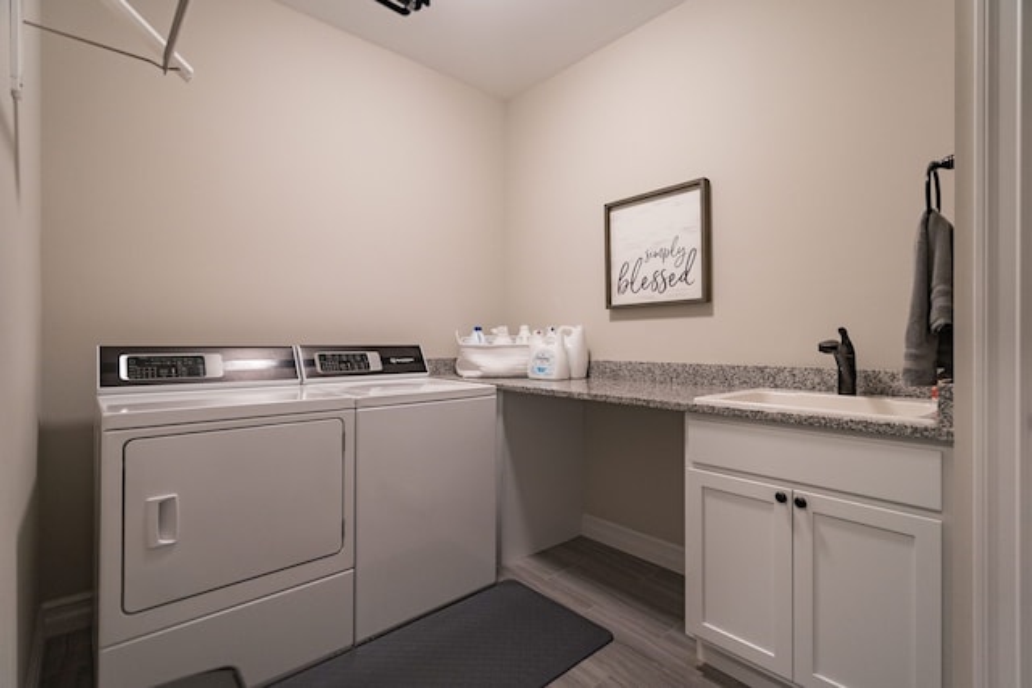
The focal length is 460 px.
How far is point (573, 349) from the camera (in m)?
2.459
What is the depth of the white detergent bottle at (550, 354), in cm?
238.3
